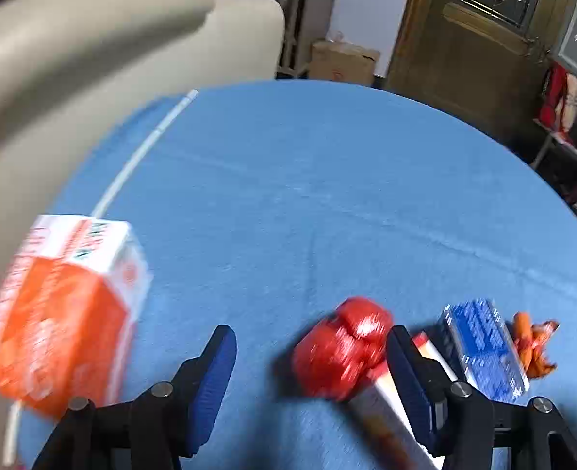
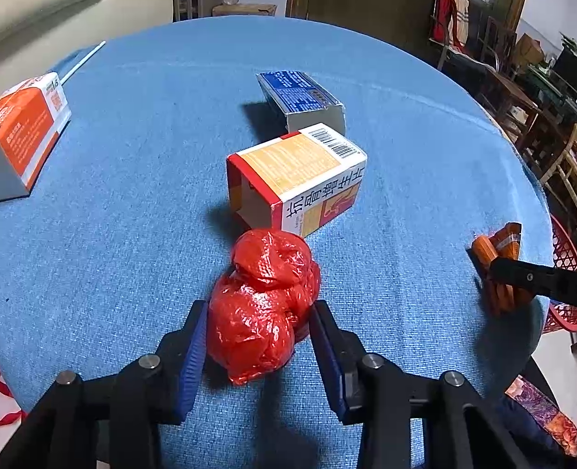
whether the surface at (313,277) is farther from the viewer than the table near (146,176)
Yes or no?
no
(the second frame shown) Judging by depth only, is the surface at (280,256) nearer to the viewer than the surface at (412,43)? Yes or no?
yes
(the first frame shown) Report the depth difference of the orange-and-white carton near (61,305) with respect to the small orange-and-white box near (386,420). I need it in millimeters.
-24 millimetres.
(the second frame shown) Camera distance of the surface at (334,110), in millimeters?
225 millimetres or so.
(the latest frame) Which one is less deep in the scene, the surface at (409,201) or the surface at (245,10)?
The surface at (409,201) is the nearer one.
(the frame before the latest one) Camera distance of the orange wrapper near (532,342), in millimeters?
About 182 millimetres from the camera.
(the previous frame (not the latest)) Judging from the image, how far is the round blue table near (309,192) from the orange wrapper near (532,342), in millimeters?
I'd say 265 millimetres.
